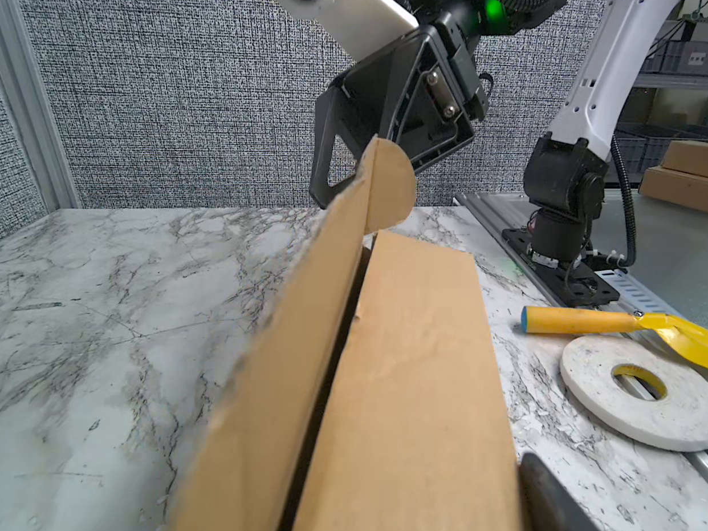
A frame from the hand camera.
Question: Suppose the white tape roll was the goal and the gripper had been traveling to the right as the camera sees it. Has it overshot or stopped short?
Answer: stopped short

Question: Would lifting the white tape roll straight up in the picture leave it on the left side of the image?
Answer: no

